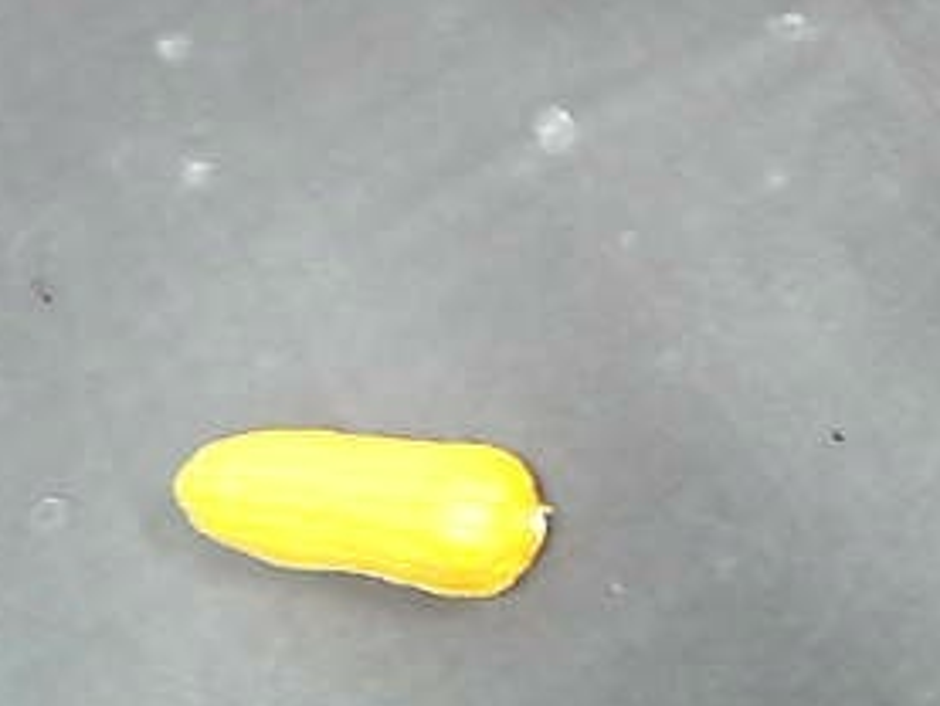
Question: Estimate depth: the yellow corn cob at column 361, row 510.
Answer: roughly 478 mm

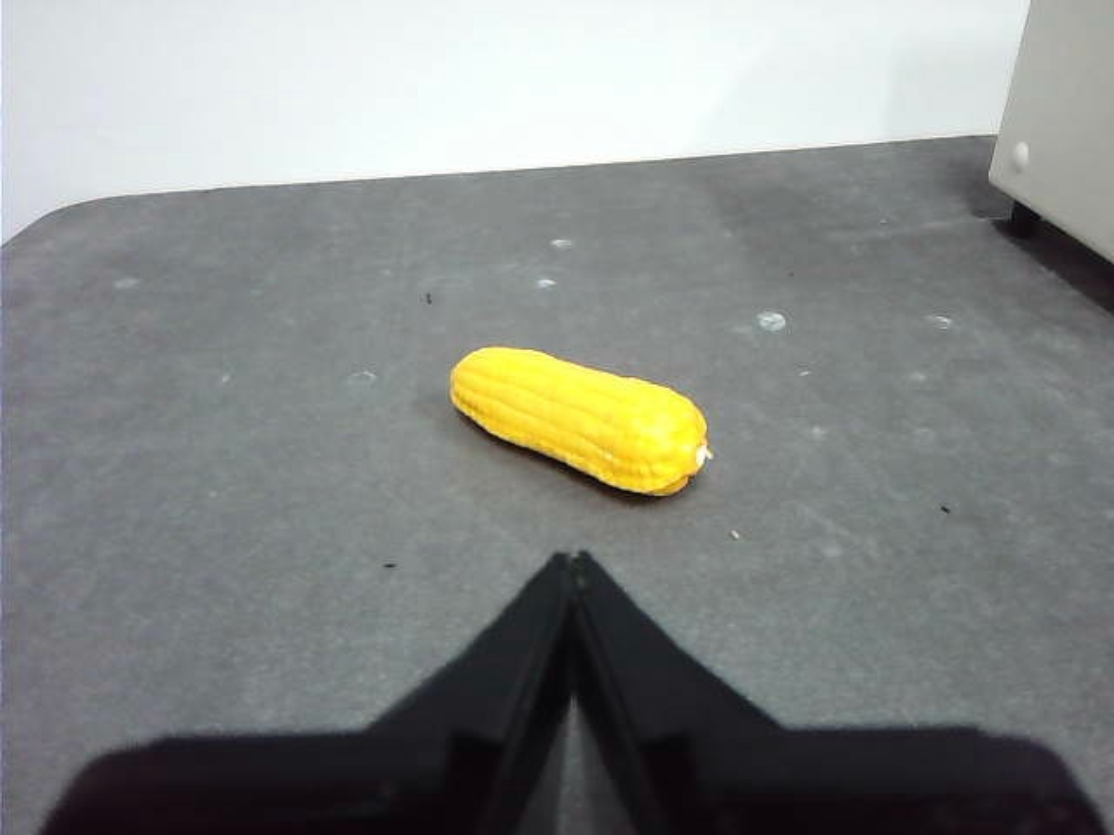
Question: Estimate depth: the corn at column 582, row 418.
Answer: roughly 319 mm

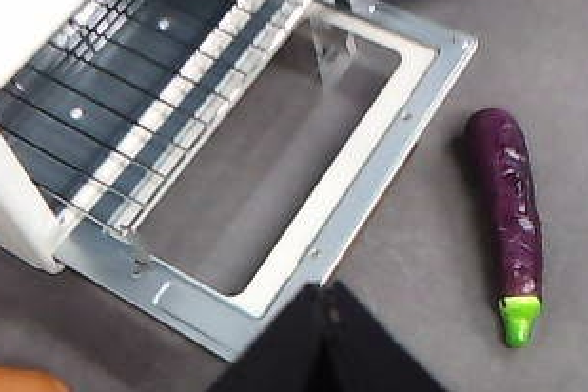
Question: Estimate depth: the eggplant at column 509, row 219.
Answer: roughly 571 mm

